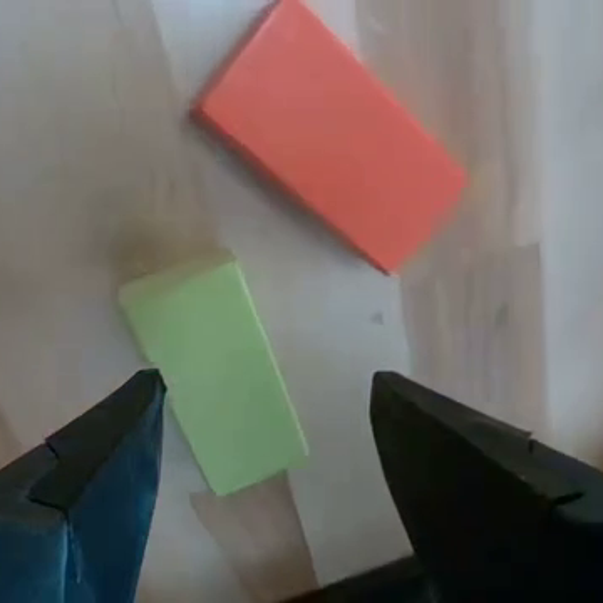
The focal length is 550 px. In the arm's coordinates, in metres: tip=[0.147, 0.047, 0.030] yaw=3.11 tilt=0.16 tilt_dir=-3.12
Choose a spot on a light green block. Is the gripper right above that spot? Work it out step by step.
Light green block: pixel (213, 372)
Where the gripper would land: (248, 343)
Offset right in the picture ≈ -0.008 m
Offset up in the picture ≈ -0.007 m
Picture right, in the arm's axes = (cos(yaw), sin(yaw)) = (cos(3.11), sin(3.11)) = (-1.000, 0.032)
Picture up, in the arm's axes = (-sin(yaw), cos(yaw)) = (-0.032, -1.000)
Move = offset right * picture right + offset up * picture up = -0.008 * (-1.000, 0.032) + (-0.007) * (-0.032, -1.000) = (0.008, 0.007) m
New position = tip + move = (0.147, 0.047) + (0.008, 0.007) = (0.155, 0.054) m
Length of the move = sqrt(0.008^2 + 0.007^2) = 0.011 m
Lined up (within 0.02 m)? 0.011 < 0.02, so yes
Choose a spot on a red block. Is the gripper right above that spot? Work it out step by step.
Red block: pixel (330, 134)
Where the gripper would land: (248, 343)
Offset right in the picture ≈ 0.018 m
Offset up in the picture ≈ 0.049 m
Picture right, in the arm's axes = (cos(yaw), sin(yaw)) = (cos(3.11), sin(3.11)) = (-1.000, 0.032)
Picture up, in the arm's axes = (-sin(yaw), cos(yaw)) = (-0.032, -1.000)
Move = offset right * picture right + offset up * picture up = 0.018 * (-1.000, 0.032) + 0.049 * (-0.032, -1.000) = (-0.020, -0.048) m
New position = tip + move = (0.147, 0.047) + (-0.020, -0.048) = (0.127, -0.001) m
Length of the move = sqrt((-0.020)^2 + (-0.048)^2) = 0.052 m
Lined up (within 0.02 m)? 0.052 >= 0.02, so no
